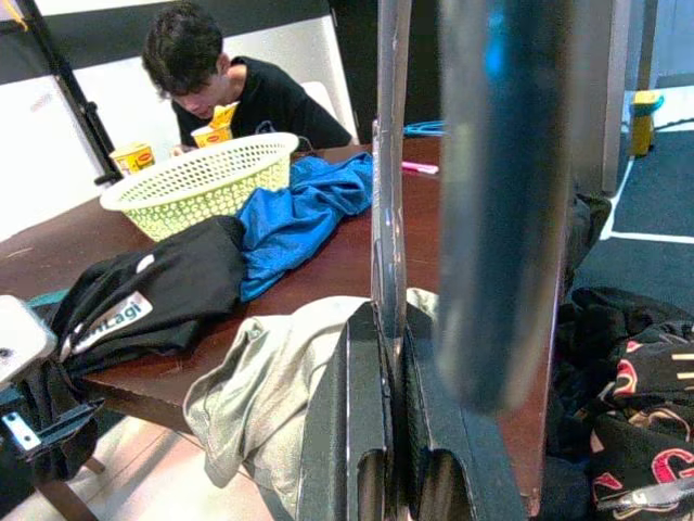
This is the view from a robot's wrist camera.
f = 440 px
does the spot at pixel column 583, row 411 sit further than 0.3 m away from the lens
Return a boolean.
True

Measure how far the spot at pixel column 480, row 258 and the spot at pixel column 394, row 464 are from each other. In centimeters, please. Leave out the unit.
3.8

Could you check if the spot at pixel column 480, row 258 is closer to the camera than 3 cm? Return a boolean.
False

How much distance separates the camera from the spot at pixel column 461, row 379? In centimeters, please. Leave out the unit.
7.2

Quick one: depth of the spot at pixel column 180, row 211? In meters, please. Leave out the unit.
0.541

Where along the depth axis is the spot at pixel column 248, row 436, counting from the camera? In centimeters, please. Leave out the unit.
27.1

